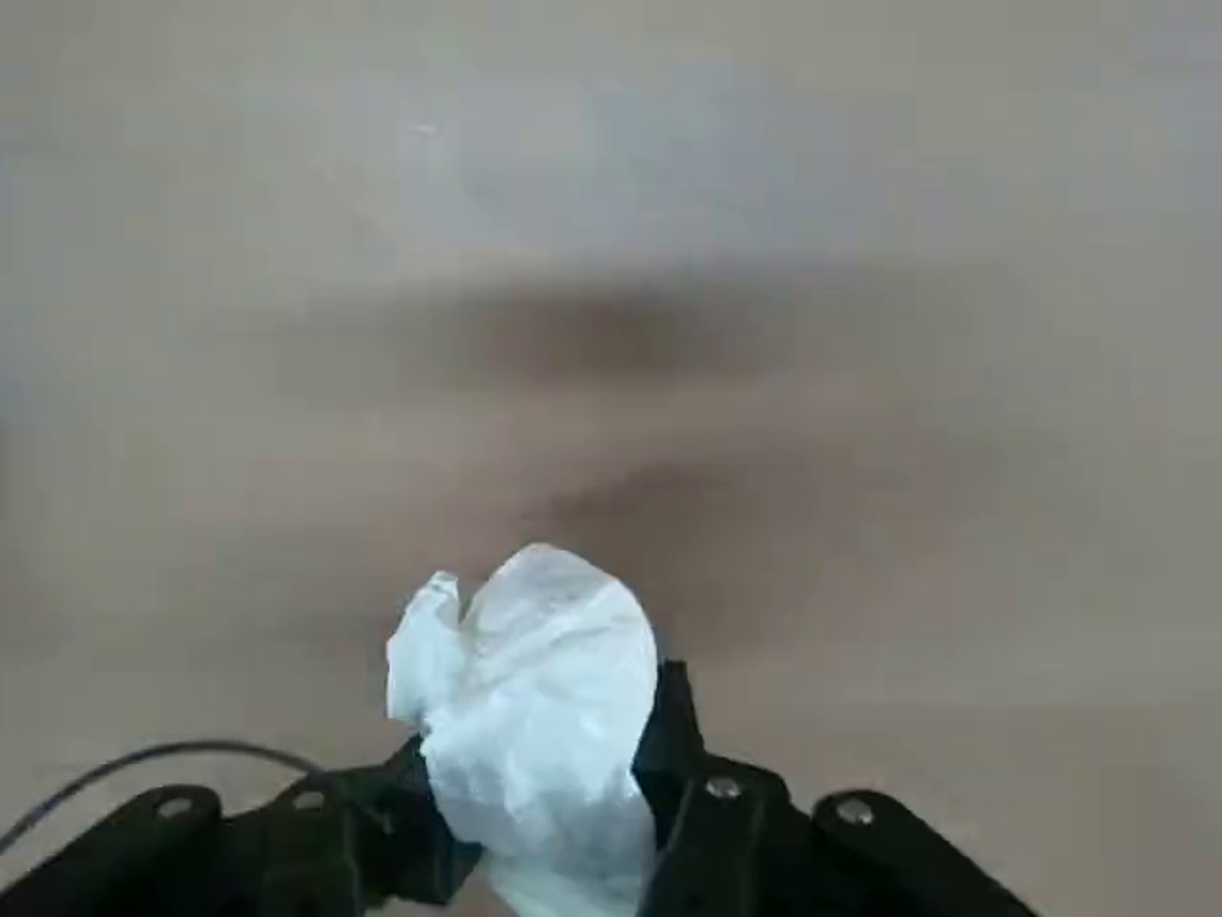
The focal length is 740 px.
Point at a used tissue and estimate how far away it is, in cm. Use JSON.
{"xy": [527, 688], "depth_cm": 11.4}
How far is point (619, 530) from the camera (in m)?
0.22
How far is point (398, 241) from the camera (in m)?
0.19
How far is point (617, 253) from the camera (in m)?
0.20
